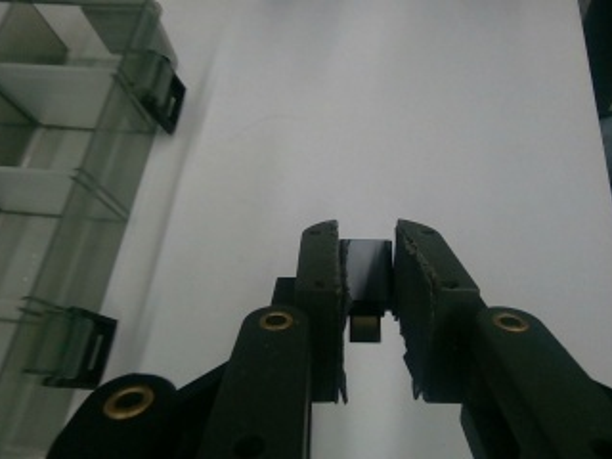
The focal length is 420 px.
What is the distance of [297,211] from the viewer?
0.630 feet

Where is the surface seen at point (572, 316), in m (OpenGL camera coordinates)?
(0.110, -0.036, -0.164)

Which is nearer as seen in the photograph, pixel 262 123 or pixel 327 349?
pixel 327 349

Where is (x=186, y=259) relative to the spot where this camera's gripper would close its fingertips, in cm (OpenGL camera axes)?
(-6.9, -0.6, -7.5)

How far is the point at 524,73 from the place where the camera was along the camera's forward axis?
0.212m

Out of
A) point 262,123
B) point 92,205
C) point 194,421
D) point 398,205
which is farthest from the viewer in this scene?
point 262,123

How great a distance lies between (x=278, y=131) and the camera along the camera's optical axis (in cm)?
20.9

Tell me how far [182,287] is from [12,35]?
0.143 metres

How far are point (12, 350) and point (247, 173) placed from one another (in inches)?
4.46

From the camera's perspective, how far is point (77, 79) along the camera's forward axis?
0.593ft

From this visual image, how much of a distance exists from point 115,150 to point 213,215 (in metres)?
0.048

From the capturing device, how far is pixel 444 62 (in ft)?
0.715

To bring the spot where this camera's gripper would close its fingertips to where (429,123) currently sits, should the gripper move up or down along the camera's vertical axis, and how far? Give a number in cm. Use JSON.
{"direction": "up", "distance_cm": 6.1}

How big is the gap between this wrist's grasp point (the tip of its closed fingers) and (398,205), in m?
0.083

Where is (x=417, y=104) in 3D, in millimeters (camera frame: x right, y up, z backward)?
(57, 64, -209)

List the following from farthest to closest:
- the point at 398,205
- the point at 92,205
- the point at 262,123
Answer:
1. the point at 262,123
2. the point at 398,205
3. the point at 92,205

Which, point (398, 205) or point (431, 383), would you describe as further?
point (398, 205)

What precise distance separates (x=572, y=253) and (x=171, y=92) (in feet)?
0.655

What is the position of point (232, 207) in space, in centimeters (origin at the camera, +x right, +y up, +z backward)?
(-3.4, 1.0, -19.5)

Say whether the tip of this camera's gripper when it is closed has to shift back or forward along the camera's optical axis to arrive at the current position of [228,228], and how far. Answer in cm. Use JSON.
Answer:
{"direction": "forward", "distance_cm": 7.9}

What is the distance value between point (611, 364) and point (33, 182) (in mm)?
238

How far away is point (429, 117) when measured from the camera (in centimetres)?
20.6

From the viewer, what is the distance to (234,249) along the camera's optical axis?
0.615ft

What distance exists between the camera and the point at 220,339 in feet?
0.567

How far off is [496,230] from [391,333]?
0.219 feet

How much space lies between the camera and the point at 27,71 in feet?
0.594

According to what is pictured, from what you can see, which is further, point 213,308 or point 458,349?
point 213,308
